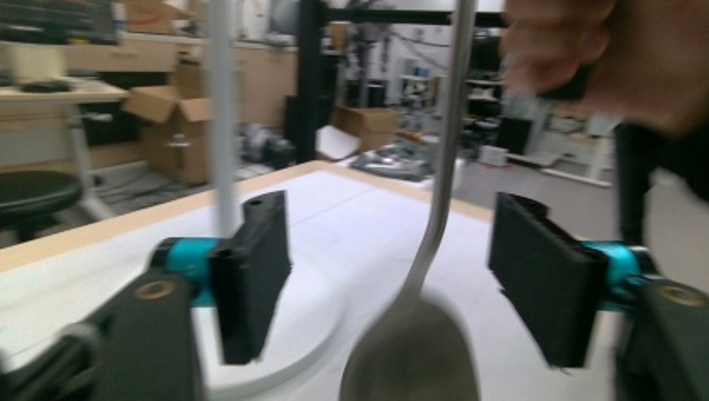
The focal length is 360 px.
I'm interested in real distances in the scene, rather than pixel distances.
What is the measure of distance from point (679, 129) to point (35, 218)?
1.27 meters

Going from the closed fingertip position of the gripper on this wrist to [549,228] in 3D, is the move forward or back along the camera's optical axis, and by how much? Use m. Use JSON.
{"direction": "back", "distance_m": 0.033}

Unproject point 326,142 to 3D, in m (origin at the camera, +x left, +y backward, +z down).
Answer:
(0.217, -2.829, -0.450)

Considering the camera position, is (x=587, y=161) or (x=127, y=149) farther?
(x=587, y=161)

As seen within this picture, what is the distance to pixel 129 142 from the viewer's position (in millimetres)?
2425

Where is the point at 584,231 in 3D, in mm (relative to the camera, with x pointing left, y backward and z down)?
(-1388, -2180, 186)

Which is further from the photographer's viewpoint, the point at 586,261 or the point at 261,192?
the point at 261,192

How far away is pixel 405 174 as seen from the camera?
2181mm

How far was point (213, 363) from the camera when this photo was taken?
0.860 ft

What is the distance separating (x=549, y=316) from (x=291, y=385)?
23.6cm

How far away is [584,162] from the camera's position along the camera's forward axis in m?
3.75

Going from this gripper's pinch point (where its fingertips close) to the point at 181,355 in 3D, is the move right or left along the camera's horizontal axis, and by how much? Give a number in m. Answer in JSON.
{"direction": "left", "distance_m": 0.036}

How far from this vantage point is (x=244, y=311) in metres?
0.08

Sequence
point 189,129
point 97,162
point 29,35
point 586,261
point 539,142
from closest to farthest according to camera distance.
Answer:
point 586,261, point 29,35, point 189,129, point 97,162, point 539,142

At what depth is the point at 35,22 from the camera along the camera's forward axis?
1.39 meters

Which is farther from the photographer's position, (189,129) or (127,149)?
(127,149)

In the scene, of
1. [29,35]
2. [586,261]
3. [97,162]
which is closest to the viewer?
[586,261]

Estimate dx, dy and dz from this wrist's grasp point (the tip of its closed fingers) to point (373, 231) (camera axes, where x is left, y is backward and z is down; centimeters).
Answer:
(-1.7, -39.1, 3.5)

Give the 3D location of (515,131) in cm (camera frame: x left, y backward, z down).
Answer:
(-158.3, -355.8, -68.4)

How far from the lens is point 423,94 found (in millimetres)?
5099

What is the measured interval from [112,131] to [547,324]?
9.207 ft

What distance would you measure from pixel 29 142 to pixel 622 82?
217.4 cm

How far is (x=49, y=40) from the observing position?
1433mm

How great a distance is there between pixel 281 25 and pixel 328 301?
381.6 centimetres

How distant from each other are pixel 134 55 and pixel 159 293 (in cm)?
294.5

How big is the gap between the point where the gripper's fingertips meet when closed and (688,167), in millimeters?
197

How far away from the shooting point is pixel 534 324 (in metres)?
0.08
